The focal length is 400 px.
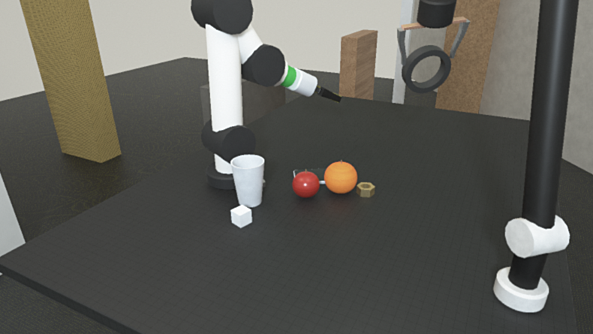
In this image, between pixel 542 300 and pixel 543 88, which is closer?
pixel 543 88

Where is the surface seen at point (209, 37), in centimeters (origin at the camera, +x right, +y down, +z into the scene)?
(-19.4, -28.9, 89.6)

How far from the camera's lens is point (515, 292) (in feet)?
2.073

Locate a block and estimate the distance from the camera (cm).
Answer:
(241, 216), 85.4 cm

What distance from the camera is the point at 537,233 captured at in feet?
1.916

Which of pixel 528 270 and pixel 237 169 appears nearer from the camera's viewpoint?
pixel 528 270

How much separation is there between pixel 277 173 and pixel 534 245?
659mm

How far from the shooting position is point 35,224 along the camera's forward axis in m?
2.263

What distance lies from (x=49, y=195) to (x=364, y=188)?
2335 millimetres

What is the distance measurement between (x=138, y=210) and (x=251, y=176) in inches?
10.93

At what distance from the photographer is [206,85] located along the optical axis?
7.601 feet

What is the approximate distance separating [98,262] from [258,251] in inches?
11.81

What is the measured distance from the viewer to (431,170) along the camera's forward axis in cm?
110.9

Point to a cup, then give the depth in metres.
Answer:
[248, 179], 0.898 metres

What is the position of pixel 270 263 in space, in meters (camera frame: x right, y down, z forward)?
(-0.049, 0.182, 0.755)

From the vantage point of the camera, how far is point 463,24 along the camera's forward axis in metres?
0.802

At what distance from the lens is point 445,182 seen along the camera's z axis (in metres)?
1.044

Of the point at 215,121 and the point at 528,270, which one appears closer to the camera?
the point at 528,270

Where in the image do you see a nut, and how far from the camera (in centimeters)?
[365,189], 96.9 centimeters

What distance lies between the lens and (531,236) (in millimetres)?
584
